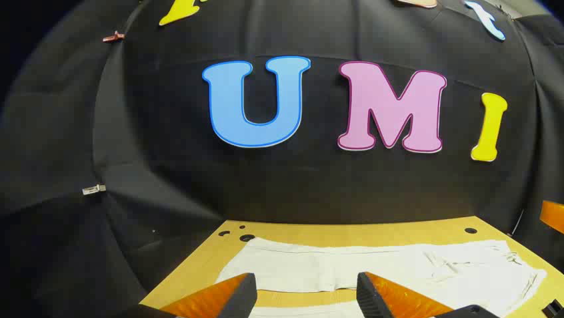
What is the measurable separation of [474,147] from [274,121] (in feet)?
2.296

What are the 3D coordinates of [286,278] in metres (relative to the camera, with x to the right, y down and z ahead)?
(0.002, 0.315, 0.429)

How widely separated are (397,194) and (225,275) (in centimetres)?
60.2

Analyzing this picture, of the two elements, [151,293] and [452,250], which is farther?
[452,250]

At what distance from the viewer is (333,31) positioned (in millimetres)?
515

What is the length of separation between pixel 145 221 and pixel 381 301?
34.34 inches

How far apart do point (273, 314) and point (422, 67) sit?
82.2 centimetres

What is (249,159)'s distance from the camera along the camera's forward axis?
2.220ft

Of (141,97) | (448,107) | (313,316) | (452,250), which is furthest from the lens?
(141,97)

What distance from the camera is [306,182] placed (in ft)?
2.223

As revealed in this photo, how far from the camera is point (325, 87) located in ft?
1.873

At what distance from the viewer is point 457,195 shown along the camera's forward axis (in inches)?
23.35

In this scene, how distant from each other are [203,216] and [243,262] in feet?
1.215

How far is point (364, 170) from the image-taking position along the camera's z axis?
627 mm

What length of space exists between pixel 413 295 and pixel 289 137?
1.883ft

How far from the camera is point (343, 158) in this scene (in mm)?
626

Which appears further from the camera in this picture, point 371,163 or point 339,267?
point 371,163

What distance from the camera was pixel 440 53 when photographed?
18.26 inches

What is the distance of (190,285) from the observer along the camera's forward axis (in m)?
0.390

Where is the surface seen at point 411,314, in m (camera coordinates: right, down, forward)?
(0.062, 0.087, 0.064)

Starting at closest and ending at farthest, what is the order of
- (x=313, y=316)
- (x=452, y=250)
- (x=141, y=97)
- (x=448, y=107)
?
(x=313, y=316) < (x=452, y=250) < (x=448, y=107) < (x=141, y=97)

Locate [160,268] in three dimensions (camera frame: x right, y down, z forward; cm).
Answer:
(-52.8, 48.6, 66.9)

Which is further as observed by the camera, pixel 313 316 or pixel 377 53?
pixel 377 53
